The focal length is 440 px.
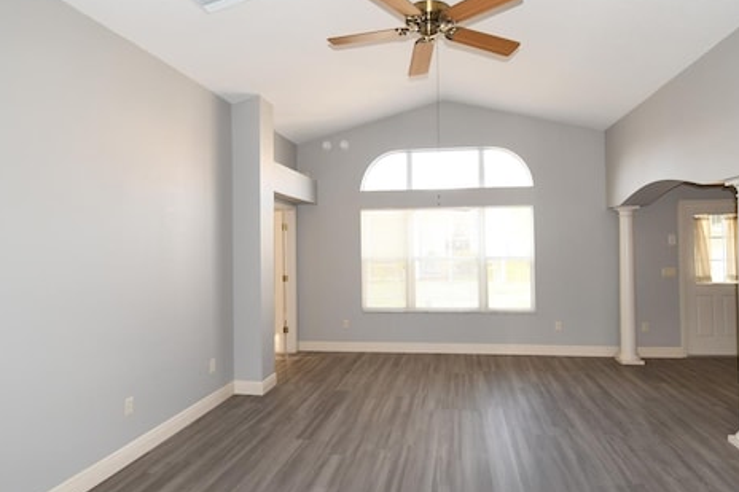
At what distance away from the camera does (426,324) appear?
6362mm

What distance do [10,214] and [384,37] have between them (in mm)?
2246

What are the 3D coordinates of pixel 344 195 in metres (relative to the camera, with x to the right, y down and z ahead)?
(-0.34, -0.77, 6.60)

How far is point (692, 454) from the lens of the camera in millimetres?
2998

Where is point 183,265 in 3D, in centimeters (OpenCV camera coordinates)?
(-161, 17, 399)

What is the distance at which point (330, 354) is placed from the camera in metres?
6.47

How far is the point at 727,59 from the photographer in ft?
9.88

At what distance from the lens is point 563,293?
596 centimetres

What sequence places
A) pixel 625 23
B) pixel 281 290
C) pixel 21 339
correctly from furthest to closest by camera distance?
pixel 281 290 → pixel 625 23 → pixel 21 339

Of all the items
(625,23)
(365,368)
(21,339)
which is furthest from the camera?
(365,368)

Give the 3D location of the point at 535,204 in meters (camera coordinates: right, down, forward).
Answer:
(2.39, -0.59, 6.05)

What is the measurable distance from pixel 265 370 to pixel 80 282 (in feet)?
7.40

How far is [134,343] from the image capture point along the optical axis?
3402 millimetres

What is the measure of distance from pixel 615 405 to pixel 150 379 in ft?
13.4

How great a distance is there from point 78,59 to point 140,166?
2.66 feet

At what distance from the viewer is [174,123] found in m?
3.88

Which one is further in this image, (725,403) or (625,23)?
(725,403)

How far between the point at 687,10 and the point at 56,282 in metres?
4.42

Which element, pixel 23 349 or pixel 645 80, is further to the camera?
pixel 645 80

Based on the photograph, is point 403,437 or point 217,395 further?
point 217,395

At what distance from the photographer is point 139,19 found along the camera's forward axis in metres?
3.12

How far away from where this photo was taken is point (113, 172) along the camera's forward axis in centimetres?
321

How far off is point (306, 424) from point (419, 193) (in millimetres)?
3689
